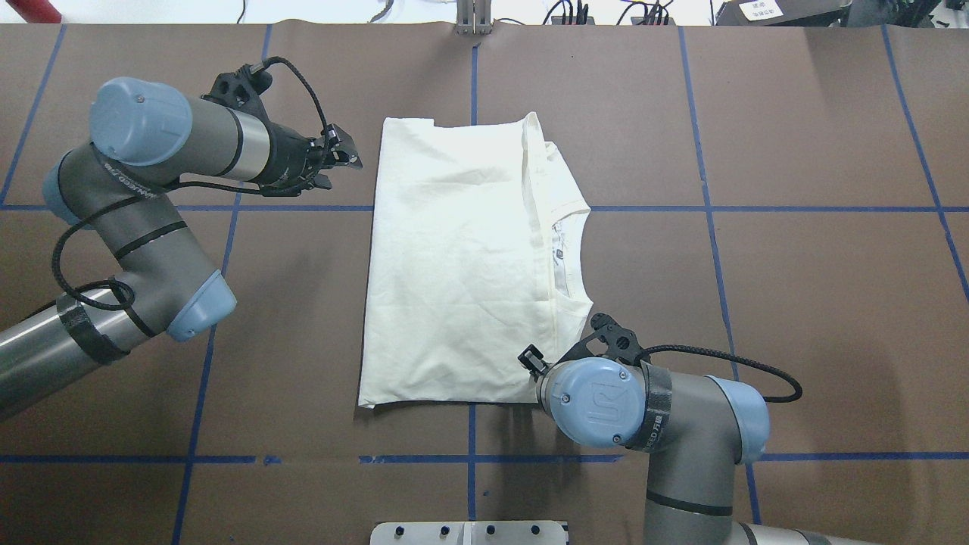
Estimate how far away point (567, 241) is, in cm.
87.6
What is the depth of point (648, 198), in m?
0.907
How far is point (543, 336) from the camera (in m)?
0.810
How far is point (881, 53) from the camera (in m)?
1.028
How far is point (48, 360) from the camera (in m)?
0.495
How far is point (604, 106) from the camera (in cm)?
97.4
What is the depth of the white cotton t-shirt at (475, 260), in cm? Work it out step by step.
Physical span ~ 34.4 cm
Endpoints: (369, 263), (581, 256)
Span in pixels = sqrt((581 - 369)**2 + (263 - 256)**2) = 212 px
Focal length ~ 530 px
Depth = focal length * physical span / span in pixels = 530 * 34.4 / 212 = 86.0 cm
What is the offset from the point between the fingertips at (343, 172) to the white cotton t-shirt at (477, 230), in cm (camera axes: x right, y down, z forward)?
19.3, 7.6, 10.3
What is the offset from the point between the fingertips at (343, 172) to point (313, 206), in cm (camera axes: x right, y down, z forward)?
-8.4, 3.3, 12.5
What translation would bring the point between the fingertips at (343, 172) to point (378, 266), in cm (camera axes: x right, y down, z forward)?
3.6, 13.6, 7.1
